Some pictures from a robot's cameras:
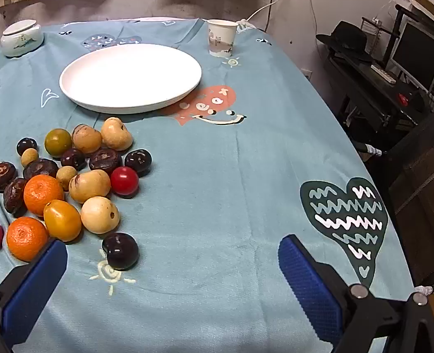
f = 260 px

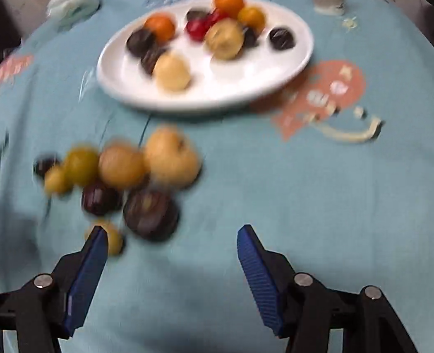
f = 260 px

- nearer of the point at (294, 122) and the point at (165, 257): the point at (165, 257)
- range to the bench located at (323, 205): 17 cm
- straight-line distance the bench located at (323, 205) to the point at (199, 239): 9 cm
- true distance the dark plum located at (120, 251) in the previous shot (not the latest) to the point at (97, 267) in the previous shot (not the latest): 3 cm
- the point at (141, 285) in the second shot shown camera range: 16 cm
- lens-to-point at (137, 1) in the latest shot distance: 44 cm
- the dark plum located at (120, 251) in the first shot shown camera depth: 21 cm
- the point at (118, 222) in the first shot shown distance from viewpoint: 23 cm
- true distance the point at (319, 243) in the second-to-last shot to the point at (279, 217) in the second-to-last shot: 5 cm
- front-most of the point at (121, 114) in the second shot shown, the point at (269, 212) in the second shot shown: the point at (269, 212) in the second shot shown
